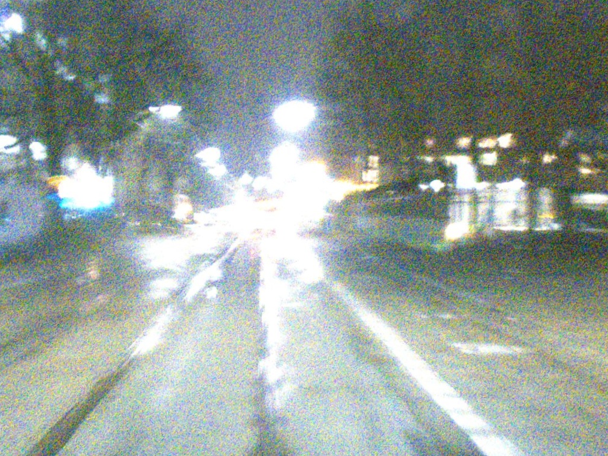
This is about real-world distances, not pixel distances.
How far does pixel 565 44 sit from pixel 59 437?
53.3 m

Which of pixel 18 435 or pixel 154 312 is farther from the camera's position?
pixel 154 312

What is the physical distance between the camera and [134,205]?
219 feet

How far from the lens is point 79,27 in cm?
4183

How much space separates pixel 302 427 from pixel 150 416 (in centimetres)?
119

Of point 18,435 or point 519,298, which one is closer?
point 18,435

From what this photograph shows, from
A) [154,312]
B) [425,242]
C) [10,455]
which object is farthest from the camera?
[425,242]

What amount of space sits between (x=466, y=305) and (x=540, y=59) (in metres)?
41.8

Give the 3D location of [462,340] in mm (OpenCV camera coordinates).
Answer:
(1940, 1310, 11858)

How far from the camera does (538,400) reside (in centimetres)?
825

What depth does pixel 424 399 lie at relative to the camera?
8.07 m

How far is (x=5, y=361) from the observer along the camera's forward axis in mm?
10137

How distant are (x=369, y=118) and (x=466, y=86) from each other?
12381 mm

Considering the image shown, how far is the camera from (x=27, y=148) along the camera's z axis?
3894cm

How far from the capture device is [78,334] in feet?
40.3

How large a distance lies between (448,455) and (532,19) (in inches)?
2061

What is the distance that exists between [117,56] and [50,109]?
4.88 meters

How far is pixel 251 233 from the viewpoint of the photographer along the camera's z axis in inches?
2748

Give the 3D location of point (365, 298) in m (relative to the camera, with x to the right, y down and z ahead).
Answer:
(1.10, 1.20, 17.34)

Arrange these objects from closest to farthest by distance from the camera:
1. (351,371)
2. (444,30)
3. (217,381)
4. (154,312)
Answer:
(217,381) → (351,371) → (154,312) → (444,30)

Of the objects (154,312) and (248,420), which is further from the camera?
(154,312)

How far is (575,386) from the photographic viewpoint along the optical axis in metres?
8.93

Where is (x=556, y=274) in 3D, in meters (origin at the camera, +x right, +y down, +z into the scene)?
(6.10, 1.08, 23.50)
